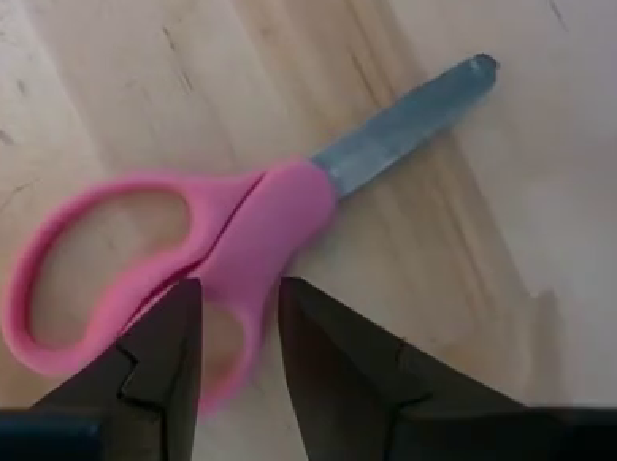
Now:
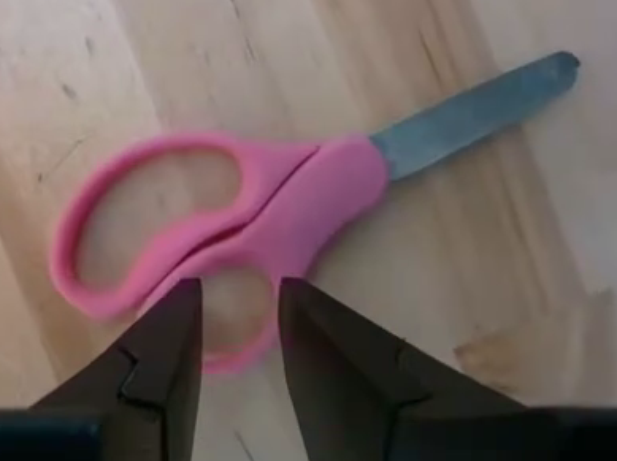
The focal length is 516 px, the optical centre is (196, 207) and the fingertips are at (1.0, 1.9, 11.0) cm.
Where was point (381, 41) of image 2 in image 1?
[315, 62]
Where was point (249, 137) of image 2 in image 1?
[194, 172]
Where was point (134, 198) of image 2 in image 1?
[82, 249]
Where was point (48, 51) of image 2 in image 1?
out of view
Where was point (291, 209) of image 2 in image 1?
[244, 239]
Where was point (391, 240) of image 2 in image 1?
[344, 260]
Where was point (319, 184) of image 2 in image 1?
[269, 210]
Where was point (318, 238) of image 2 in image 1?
[274, 265]
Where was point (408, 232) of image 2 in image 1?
[359, 249]
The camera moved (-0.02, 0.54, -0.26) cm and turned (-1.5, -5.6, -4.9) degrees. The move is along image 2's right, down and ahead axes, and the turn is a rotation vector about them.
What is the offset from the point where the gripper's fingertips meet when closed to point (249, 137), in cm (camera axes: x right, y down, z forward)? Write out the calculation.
Match in image 1: (194, 172)
Lens distortion: small, but there's too little parallax to triangulate reliably
Depth by eye ≈ 12.1 cm
Right of the camera = (x − centre x) × depth ÷ focal length = (249 − 196) × 12.1 ÷ 516 = 1.2 cm
Down from the camera = (y − centre y) × depth ÷ focal length = (137 − 207) × 12.1 ÷ 516 = -1.6 cm
Offset = (right, down, depth) − fingertips = (1.2, -1.6, 12.1) − (1.0, 1.9, 11.0) = (0.2, -3.5, 1.1) cm
Between the fingers? no
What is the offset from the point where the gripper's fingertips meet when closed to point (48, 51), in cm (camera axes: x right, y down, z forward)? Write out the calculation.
Match in image 1: out of view, so can't triangulate
Depth by eye ≈ 12.3 cm
Right of the camera = (x − centre x) × depth ÷ focal length = (48 − 196) × 12.3 ÷ 516 = -3.5 cm
Down from the camera = (y − centre y) × depth ÷ focal length = (51 − 207) × 12.3 ÷ 516 = -3.7 cm
Offset = (right, down, depth) − fingertips = (-3.5, -3.7, 12.3) − (1.0, 1.9, 11.0) = (-4.5, -5.6, 1.3) cm
Between the fingers? no
